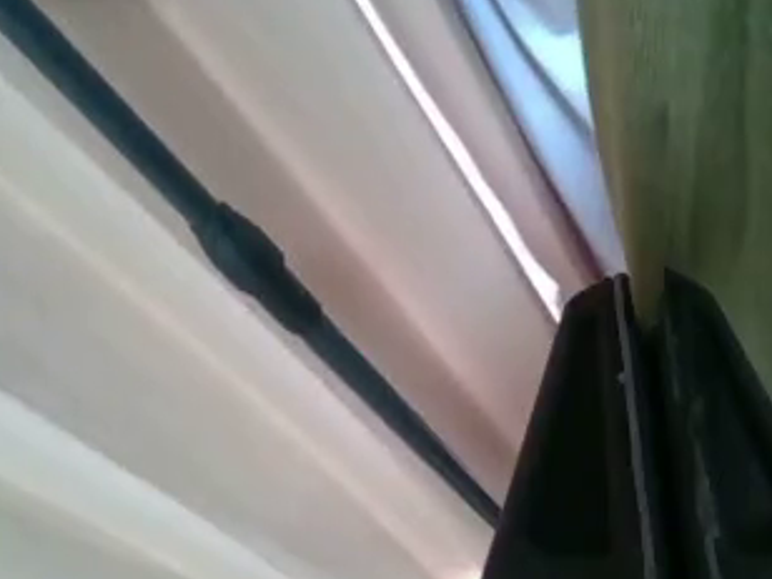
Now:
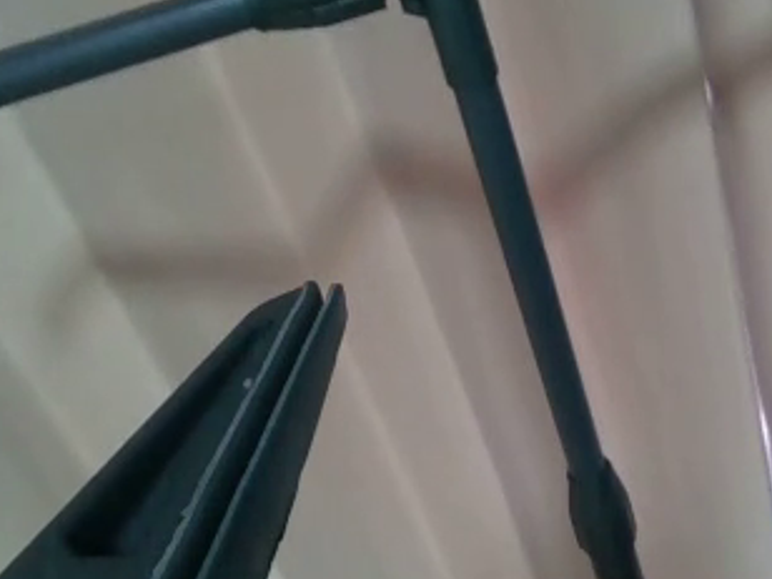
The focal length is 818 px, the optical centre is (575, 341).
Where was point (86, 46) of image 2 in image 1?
out of view
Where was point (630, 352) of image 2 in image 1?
[277, 92]
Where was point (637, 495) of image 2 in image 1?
[351, 230]
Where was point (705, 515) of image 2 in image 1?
[419, 231]
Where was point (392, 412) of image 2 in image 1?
[62, 216]
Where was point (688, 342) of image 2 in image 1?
[325, 66]
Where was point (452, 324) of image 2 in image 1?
[61, 107]
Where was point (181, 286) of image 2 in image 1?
out of view
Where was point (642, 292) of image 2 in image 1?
[258, 26]
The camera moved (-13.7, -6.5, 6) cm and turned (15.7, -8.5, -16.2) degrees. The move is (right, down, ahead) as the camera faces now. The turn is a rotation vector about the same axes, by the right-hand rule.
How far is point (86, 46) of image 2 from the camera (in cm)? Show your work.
Match in image 1: out of view, so can't triangulate
Depth by eye: about 29.4 cm
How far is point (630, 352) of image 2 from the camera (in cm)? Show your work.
Match in image 1: (277, 92)
Lens distortion: small
Corrected for the turn = (277, 92) rotated by (-15.7, 8.5, 16.2) degrees = (462, 276)
Disparity in x = 462 - 630 = -168 px
Pixels from centre = 462 - 575 = -113 px
Depth = (focal length * move right - pixels from centre * move ahead) / disparity = (818 * (-13.7) - (-113) * 6) / (-168) = (-11206.6 - (-678)) / (-168) = -10528.6 / (-168) = 62.7 cm
